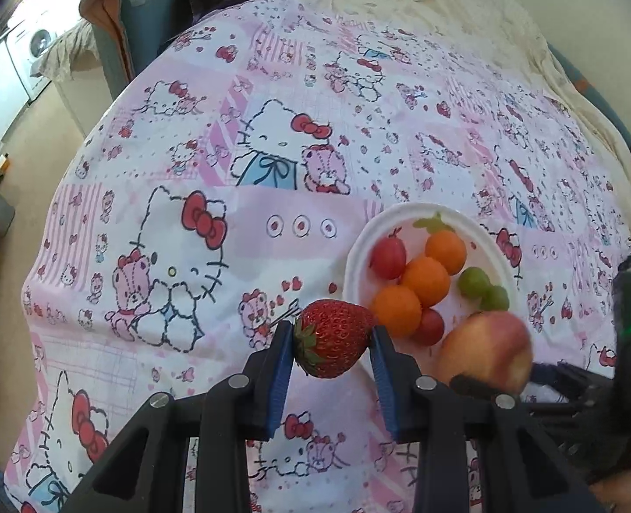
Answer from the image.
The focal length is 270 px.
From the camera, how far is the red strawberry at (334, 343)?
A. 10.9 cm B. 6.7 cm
A

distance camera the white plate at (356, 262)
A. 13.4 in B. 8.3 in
B

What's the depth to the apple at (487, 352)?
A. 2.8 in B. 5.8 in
B

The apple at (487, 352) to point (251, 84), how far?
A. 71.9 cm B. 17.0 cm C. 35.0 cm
C

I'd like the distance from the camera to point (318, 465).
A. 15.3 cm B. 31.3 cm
A

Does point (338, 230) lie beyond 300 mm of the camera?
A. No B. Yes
A

